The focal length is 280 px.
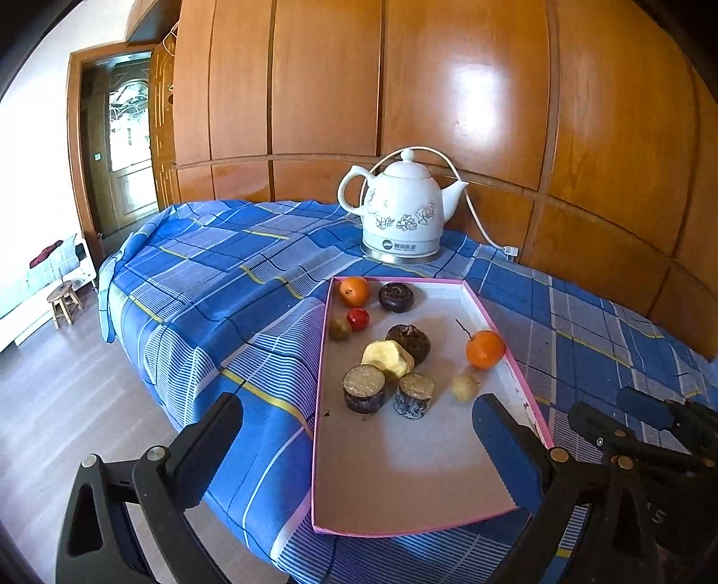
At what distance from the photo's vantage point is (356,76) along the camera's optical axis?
1.610 ft

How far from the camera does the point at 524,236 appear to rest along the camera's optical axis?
1.663 feet

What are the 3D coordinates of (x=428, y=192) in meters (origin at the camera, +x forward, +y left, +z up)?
(0.416, -0.118, 0.199)

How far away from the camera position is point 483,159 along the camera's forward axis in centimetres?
47.1

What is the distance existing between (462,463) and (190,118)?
142.7 cm

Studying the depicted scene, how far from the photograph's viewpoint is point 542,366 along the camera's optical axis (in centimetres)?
27.9

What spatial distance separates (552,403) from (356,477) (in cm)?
22.2

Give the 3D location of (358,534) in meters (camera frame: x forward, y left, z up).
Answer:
(0.123, -0.001, -0.128)

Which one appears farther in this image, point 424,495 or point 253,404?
point 253,404

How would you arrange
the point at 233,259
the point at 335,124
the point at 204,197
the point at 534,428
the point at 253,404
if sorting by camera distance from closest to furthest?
the point at 534,428 → the point at 253,404 → the point at 233,259 → the point at 335,124 → the point at 204,197

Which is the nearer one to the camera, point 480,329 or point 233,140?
point 480,329

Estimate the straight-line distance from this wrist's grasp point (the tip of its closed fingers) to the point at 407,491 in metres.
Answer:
0.11

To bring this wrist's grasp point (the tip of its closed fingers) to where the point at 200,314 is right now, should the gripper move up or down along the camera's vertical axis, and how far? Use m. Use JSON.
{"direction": "up", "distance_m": 0.034}

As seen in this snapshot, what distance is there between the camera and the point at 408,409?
0.22 m

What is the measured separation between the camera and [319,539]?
13.8cm

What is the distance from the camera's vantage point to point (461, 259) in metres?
0.51

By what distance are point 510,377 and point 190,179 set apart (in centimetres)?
140.5

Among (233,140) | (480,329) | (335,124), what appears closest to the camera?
(480,329)

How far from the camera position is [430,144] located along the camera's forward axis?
0.51 meters

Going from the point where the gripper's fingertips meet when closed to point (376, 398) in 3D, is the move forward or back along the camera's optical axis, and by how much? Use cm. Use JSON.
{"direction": "forward", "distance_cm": 8.7}

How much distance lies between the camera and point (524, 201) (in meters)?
0.47

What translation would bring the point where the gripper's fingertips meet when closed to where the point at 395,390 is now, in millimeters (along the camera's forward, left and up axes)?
(117, -36, -36)

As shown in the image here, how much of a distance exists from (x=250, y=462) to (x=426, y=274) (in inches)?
14.55

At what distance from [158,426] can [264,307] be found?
31.52 inches

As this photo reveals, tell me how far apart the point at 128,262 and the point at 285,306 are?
0.50m

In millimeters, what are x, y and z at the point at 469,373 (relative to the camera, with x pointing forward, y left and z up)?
(268, -117, -62)

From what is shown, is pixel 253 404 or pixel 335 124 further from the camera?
pixel 335 124
